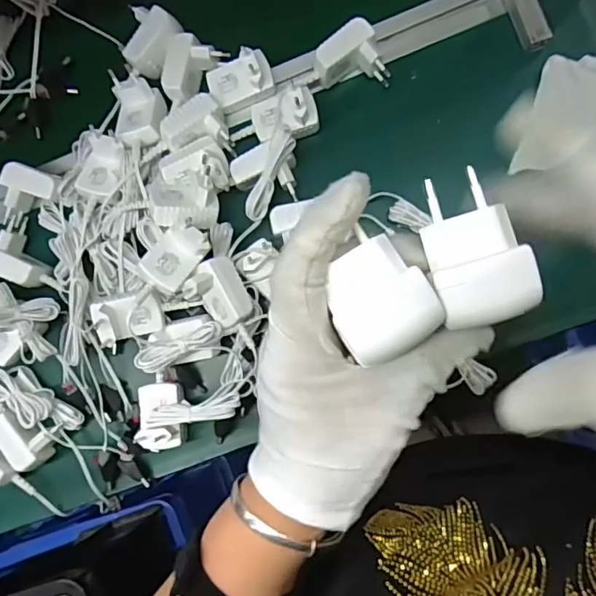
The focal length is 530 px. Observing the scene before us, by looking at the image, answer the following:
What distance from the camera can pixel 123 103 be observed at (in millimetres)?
509

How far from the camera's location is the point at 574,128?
48.7cm

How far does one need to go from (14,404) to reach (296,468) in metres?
0.391

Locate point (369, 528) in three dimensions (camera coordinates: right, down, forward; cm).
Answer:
(4.1, 13.2, 30.5)

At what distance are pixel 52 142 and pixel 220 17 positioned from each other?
0.300m

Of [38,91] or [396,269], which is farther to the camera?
[38,91]

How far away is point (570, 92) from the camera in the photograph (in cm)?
48.0

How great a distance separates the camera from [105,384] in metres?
0.517

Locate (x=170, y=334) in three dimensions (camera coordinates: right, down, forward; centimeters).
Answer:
(-11.8, 3.3, 49.0)

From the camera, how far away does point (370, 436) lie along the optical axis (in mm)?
219

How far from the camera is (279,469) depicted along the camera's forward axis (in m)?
0.229

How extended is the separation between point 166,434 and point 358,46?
0.389 meters

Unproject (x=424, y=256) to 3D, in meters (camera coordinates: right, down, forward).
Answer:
(0.052, -0.017, 0.219)

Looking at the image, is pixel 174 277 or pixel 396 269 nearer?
pixel 396 269

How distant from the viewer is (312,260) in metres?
0.198

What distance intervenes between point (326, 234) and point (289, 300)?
0.097 feet

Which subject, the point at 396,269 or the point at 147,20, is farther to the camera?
the point at 147,20

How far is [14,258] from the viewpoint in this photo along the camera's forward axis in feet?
1.715

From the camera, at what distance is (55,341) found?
1.750ft

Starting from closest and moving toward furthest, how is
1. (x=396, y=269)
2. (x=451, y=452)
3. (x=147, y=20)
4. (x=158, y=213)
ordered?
(x=396, y=269) < (x=451, y=452) < (x=158, y=213) < (x=147, y=20)

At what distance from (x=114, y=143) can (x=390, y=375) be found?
390 mm

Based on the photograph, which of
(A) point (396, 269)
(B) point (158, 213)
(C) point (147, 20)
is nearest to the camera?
(A) point (396, 269)

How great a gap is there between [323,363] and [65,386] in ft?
1.293
